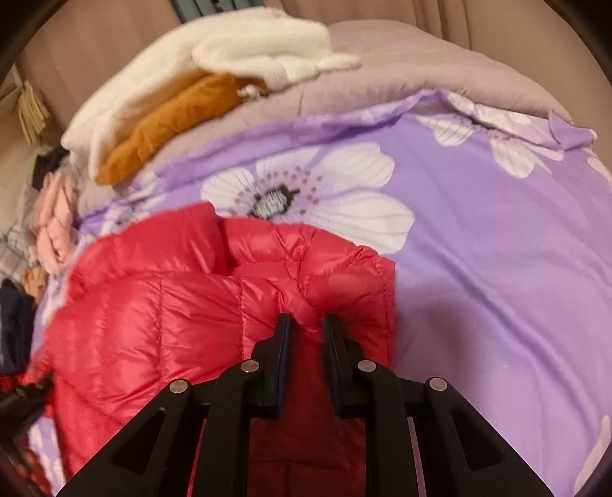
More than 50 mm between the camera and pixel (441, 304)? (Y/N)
Y

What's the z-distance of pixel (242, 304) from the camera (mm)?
121 mm

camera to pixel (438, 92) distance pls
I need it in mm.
200 mm

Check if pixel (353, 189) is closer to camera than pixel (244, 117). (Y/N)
Y

